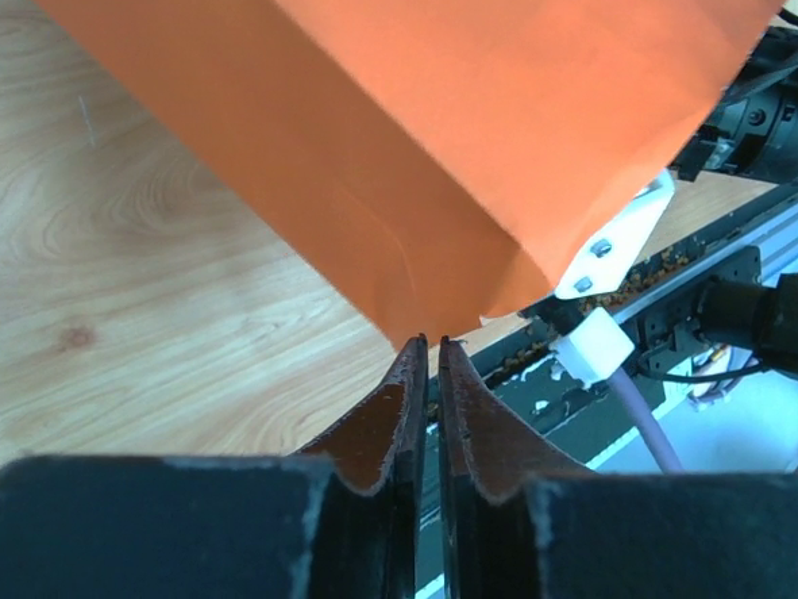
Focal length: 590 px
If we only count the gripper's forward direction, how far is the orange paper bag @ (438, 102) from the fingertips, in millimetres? 20
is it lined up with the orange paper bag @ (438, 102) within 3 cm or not Nope
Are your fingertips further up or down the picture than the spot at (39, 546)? Up
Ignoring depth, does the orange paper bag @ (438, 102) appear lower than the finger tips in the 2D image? Nope
